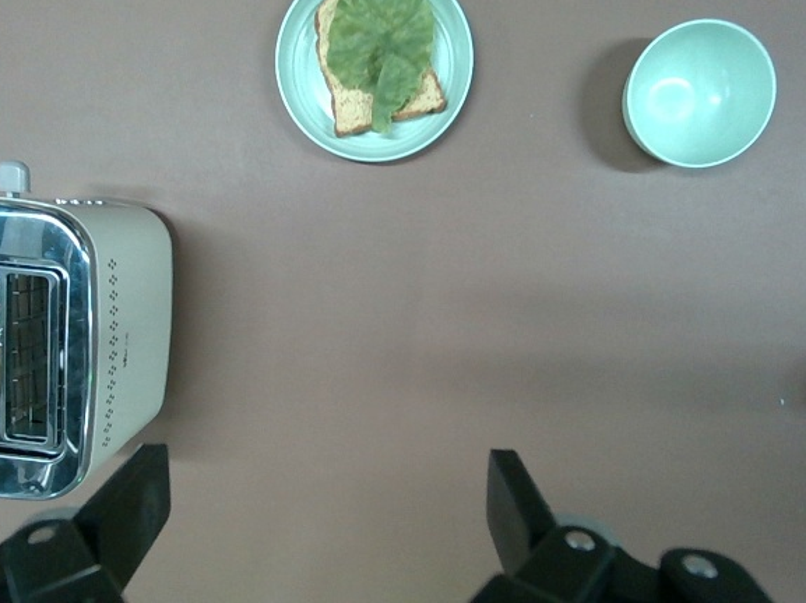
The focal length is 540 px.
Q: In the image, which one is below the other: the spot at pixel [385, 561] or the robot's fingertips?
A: the spot at pixel [385, 561]
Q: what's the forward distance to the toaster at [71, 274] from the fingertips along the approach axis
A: 267 millimeters
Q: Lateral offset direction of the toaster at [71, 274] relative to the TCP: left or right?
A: left
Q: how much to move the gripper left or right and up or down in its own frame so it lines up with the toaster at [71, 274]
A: 222 millimeters left, 39 millimeters up
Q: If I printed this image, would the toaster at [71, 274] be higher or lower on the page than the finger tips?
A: higher
